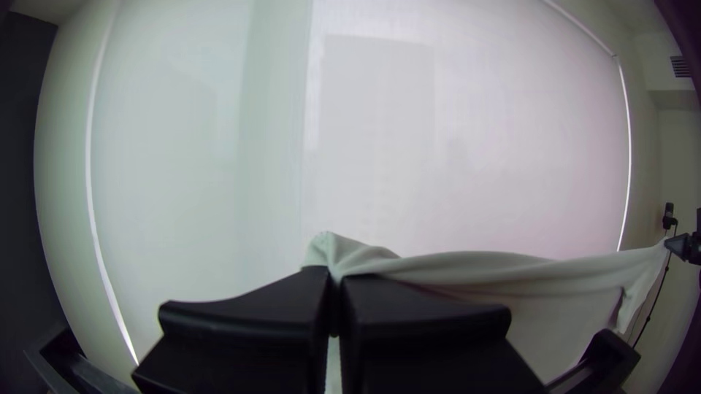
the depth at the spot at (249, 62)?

About 42.6 centimetres from the camera.

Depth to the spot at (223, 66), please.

The depth is 42.8 centimetres.

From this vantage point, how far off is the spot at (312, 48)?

Somewhere near 41.9 centimetres.

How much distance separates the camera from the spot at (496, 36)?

Depth: 39.1 centimetres.

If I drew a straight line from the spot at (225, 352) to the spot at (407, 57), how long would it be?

roughly 50.9 centimetres

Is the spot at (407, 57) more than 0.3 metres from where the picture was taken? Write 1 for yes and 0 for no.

1

